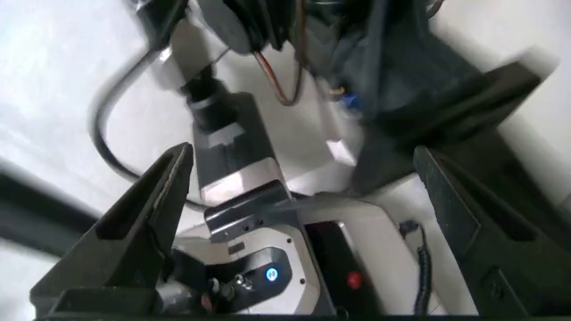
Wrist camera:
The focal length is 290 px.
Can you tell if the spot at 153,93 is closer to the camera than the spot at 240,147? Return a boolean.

False

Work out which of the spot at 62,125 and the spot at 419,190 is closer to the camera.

spot at 62,125

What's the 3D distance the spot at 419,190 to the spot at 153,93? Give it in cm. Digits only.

74.9

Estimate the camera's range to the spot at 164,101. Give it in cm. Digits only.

69.8

